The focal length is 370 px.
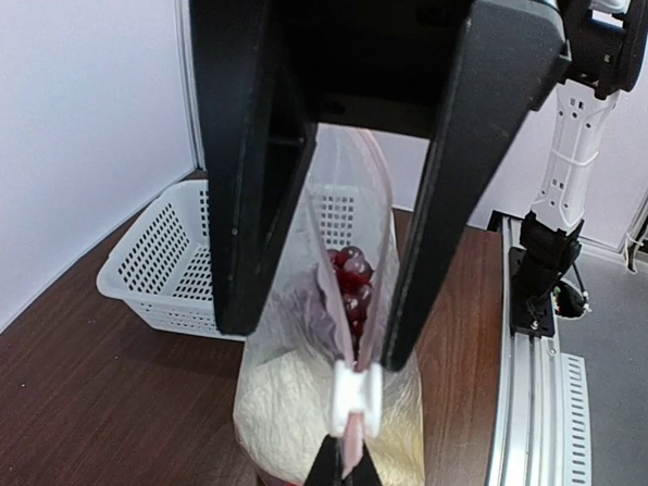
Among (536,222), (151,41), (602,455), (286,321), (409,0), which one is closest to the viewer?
(409,0)

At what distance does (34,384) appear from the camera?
14.21 inches

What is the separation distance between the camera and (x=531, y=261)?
47.0 cm

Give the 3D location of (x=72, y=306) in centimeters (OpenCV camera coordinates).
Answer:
(-40.0, 9.4, 48.0)

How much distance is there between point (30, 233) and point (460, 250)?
74.4 centimetres

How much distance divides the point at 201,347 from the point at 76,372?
0.597 feet

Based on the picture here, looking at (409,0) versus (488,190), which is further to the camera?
(488,190)

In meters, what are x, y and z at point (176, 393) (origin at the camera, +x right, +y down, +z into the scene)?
(-0.173, 0.172, 0.378)

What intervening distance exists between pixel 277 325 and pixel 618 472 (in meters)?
0.42

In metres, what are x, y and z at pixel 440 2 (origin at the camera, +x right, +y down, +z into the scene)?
(0.023, -0.050, 0.062)

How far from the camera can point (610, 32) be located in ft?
0.74

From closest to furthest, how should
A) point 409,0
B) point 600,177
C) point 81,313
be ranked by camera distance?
1. point 409,0
2. point 81,313
3. point 600,177

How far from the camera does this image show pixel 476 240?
2.040 feet

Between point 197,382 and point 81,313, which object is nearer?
point 197,382

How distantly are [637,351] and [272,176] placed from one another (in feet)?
1.98

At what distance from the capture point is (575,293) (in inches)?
19.73

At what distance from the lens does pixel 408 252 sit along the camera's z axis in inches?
2.59

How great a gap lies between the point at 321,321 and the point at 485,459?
0.848ft

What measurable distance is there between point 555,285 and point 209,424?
19.85 inches

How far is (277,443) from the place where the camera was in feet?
0.66

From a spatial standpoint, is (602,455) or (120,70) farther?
(120,70)

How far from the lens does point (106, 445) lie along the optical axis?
0.31 meters

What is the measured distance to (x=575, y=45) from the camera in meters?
0.26
